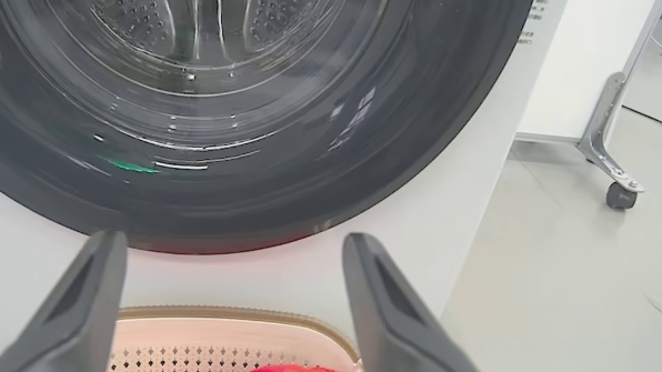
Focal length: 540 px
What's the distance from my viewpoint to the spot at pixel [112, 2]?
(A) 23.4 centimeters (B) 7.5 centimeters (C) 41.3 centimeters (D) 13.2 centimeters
C
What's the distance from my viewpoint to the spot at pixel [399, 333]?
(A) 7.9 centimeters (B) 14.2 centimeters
A
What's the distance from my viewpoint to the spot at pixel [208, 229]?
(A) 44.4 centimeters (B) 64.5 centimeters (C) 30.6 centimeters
A
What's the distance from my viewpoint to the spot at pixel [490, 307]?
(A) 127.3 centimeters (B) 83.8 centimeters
B
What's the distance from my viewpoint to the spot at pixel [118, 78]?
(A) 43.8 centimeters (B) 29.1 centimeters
A
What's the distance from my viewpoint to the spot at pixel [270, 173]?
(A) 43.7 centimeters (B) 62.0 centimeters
A
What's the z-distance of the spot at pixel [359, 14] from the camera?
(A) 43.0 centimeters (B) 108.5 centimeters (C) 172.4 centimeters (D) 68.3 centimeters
A
